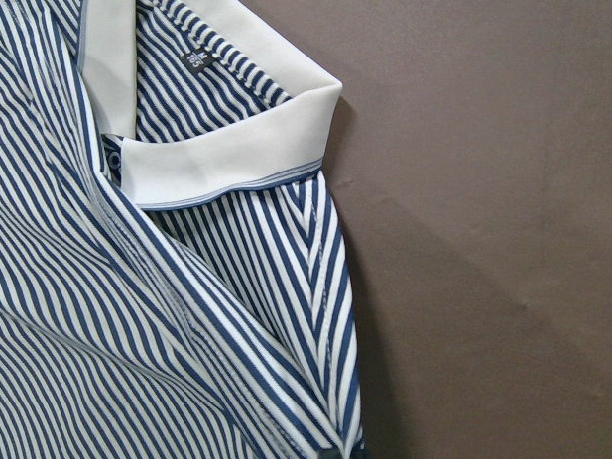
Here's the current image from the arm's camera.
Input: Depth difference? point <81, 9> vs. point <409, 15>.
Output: Around 6.3 cm deeper.
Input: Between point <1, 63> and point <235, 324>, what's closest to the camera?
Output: Pretty sure it's point <235, 324>.
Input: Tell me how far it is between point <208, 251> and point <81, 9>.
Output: Close to 17.6 cm.
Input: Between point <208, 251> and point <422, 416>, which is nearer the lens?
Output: Point <422, 416> is the nearer one.
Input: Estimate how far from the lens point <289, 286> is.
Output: Estimated at 20.5 cm.
